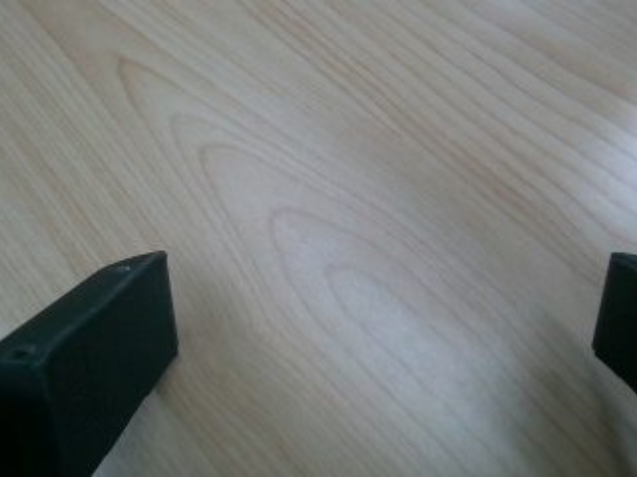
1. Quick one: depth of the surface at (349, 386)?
3.7 in
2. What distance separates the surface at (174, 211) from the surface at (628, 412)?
4.6 in
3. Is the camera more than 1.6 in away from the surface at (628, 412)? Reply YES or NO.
YES
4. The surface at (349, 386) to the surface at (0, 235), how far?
3.7 in
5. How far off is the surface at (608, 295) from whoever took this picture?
3.0 in
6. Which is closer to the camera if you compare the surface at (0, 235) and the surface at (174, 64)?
the surface at (0, 235)
